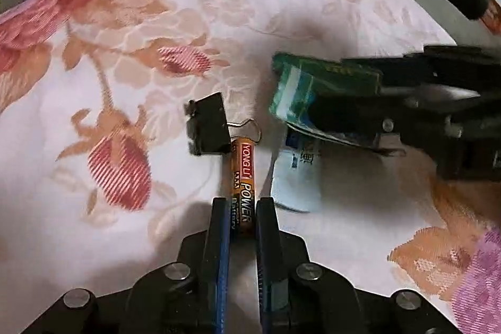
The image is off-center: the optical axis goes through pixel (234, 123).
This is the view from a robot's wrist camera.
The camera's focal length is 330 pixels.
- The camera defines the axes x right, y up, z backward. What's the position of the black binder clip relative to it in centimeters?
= (-1.3, 0.0, -13.9)
